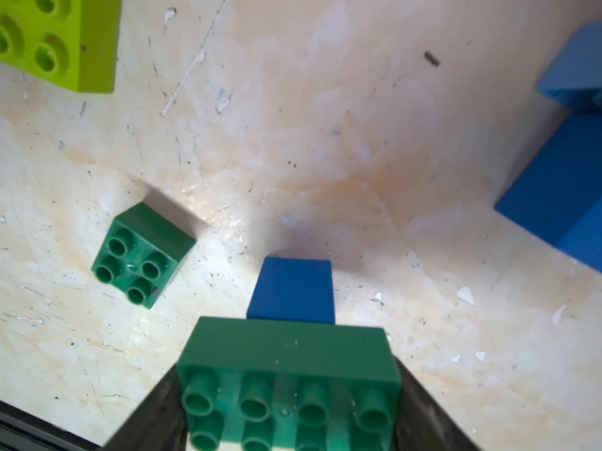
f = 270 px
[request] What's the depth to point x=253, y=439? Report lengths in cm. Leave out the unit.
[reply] 7.9
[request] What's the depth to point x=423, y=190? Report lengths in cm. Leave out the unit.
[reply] 11.5
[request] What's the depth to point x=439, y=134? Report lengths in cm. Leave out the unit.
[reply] 10.7
